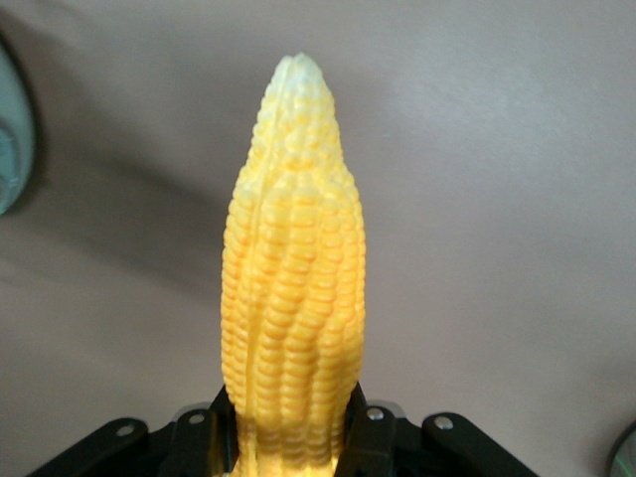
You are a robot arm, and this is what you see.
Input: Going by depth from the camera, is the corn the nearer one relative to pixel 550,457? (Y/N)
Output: Y.
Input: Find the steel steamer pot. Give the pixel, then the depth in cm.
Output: There isn't a steel steamer pot in this view.
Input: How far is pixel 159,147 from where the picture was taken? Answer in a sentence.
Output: Seen from the camera, pixel 159,147 lies at a depth of 37.0 centimetres.
